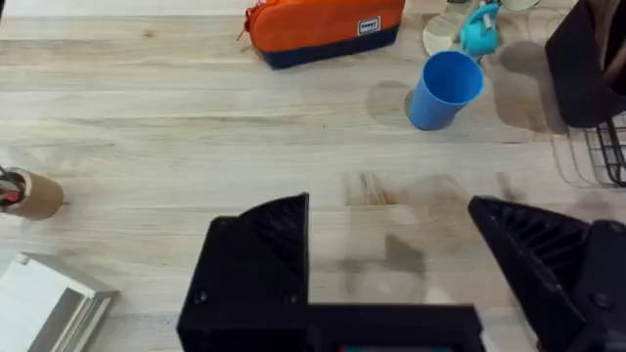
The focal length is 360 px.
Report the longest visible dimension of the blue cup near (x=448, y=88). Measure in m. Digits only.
0.111
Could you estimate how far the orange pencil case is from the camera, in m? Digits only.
0.505
